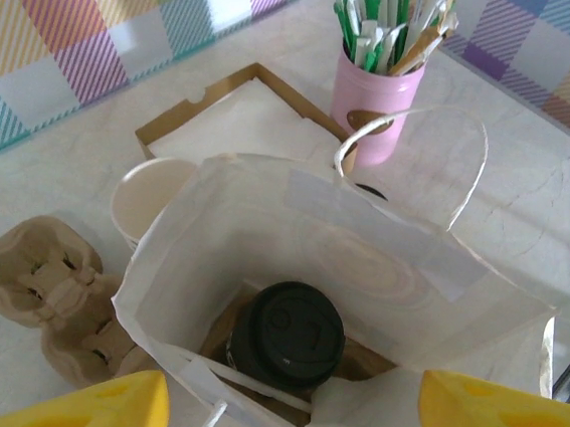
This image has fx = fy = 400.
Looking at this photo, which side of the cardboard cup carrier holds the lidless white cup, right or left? right
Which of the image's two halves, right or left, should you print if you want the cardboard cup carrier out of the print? right
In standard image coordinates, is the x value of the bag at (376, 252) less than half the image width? no
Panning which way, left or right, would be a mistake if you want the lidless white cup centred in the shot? right
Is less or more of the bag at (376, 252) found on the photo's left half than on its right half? less
